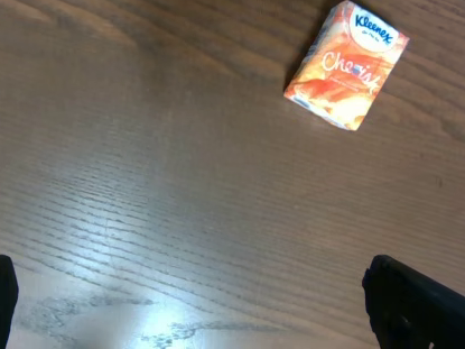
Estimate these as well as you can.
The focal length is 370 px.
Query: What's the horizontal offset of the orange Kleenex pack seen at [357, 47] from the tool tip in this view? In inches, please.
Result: 4.5 in to the right
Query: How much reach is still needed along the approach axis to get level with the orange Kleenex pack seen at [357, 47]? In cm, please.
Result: ~17.4 cm
